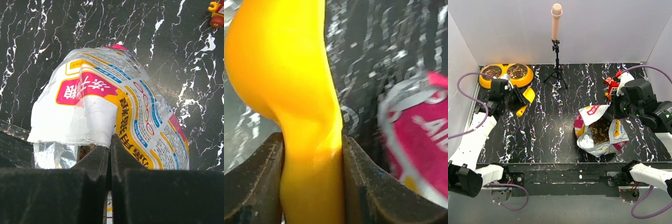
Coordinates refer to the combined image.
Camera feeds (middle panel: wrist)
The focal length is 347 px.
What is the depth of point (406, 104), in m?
0.424
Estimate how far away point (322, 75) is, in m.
0.124
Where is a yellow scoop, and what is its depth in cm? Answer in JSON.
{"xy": [285, 46], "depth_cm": 12.2}
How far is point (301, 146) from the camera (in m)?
0.122
